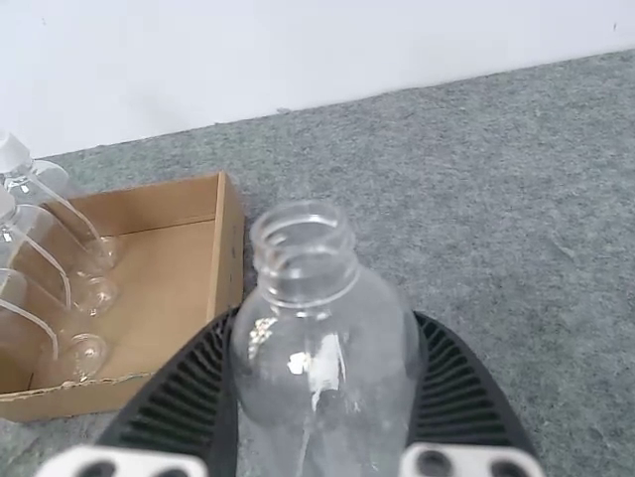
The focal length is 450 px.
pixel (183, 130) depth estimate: 48.3 centimetres.
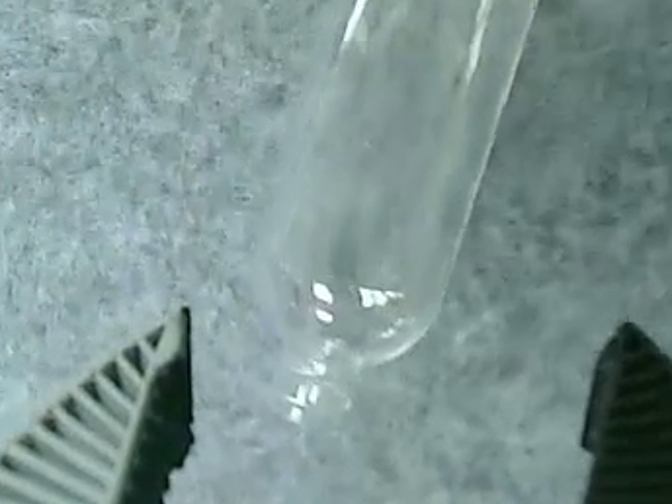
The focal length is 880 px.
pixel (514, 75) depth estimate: 21.6 centimetres.
